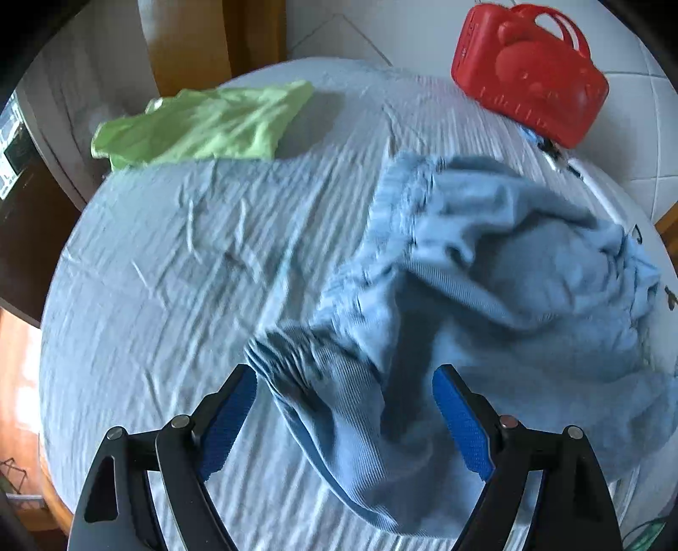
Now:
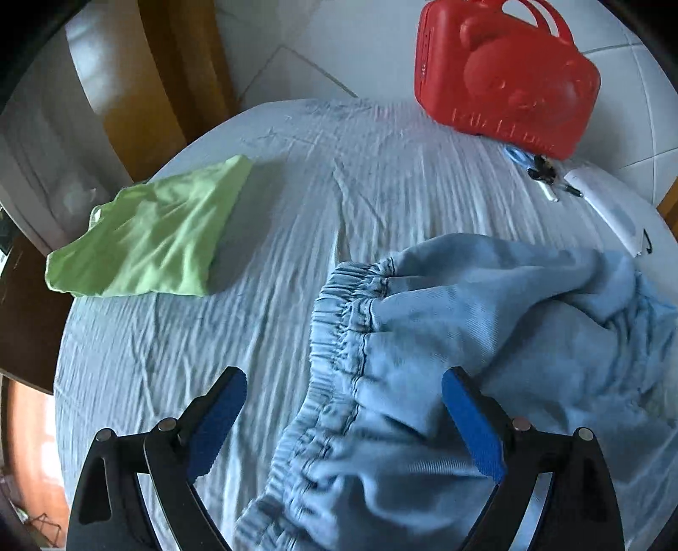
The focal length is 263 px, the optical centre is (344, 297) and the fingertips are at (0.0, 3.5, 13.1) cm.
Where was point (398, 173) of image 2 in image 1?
[436, 120]
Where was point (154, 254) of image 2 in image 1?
[223, 127]
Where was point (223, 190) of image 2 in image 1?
[294, 96]
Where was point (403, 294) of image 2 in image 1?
[452, 174]
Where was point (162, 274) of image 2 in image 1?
[230, 141]
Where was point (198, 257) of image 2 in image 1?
[271, 131]
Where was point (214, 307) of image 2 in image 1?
[279, 168]
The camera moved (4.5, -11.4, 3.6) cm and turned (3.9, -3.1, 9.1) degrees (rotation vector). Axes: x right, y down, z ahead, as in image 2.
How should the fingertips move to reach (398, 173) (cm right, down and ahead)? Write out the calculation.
In image 1: (436, 120)
Lens distortion: too large to triangulate
Depth: about 27.7 cm
Right of the camera: about 6.3 cm
Down from the camera: about -14.3 cm
Offset = (right, down, depth) - fingertips = (6.3, -14.3, 27.7) - (0.0, 3.5, 13.1) = (6.3, -17.8, 14.6) cm
Between the fingers? no
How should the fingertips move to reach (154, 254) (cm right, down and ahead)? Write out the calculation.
In image 1: (223, 127)
Lens distortion: too large to triangulate
Depth: about 22.7 cm
Right of the camera: about -20.6 cm
Down from the camera: about -4.7 cm
Offset = (right, down, depth) - fingertips = (-20.6, -4.7, 22.7) - (0.0, 3.5, 13.1) = (-20.6, -8.2, 9.6) cm
Between the fingers? no
